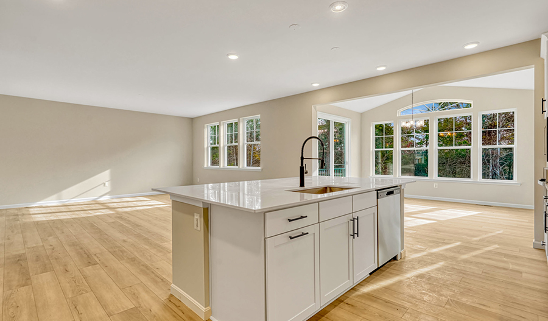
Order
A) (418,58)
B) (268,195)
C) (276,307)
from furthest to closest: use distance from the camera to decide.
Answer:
(418,58), (268,195), (276,307)

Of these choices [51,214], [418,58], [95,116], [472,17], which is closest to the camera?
[472,17]

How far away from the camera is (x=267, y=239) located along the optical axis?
1.49 m

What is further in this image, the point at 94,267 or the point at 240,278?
the point at 94,267

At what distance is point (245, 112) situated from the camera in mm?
7102

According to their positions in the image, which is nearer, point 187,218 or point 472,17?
point 187,218

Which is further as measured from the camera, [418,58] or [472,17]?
[418,58]

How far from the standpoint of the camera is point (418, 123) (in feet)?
24.0

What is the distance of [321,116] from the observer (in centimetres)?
667

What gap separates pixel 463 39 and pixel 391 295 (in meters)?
3.08

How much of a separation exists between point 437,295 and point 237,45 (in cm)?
335

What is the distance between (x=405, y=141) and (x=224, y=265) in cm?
729

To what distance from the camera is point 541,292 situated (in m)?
2.19

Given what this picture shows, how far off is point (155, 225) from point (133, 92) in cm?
301

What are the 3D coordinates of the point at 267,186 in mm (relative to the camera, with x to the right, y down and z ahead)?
(-63, 251, 2557)

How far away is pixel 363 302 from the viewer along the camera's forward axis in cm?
205

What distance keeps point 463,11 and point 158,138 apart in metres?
7.83

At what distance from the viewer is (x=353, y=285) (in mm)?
2217

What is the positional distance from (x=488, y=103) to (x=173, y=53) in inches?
273

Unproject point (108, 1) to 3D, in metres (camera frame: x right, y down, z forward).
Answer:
(-1.49, -1.44, 2.35)

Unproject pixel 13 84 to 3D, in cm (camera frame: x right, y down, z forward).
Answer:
(-493, -143, 494)

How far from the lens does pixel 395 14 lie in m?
2.62

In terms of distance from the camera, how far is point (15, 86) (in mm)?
5020
